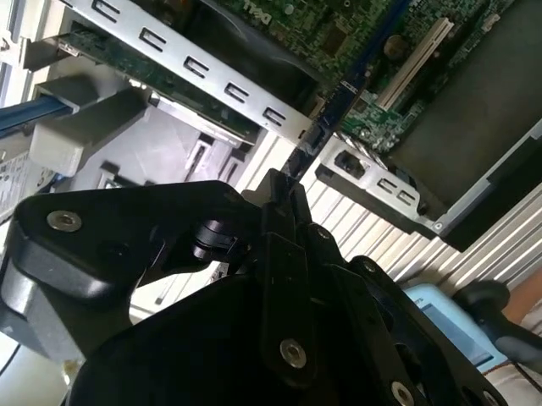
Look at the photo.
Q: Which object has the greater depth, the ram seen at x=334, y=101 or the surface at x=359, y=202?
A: The surface at x=359, y=202.
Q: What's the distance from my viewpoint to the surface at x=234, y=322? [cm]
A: 7.3 centimetres.
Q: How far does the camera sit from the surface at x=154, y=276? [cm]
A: 9.0 centimetres.
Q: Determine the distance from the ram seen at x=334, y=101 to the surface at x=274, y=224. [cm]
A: 6.1 centimetres.
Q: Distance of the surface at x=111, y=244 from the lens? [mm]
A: 73 millimetres.
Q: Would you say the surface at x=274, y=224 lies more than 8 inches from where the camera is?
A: No.
